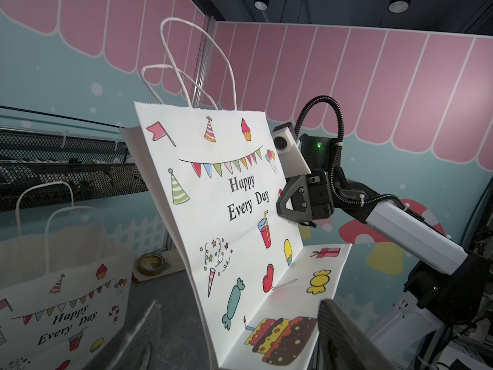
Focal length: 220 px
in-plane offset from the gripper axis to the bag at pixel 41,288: 28.6 centimeters to the left and 17.9 centimeters down
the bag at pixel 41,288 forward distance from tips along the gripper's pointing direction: 16.5 centimeters
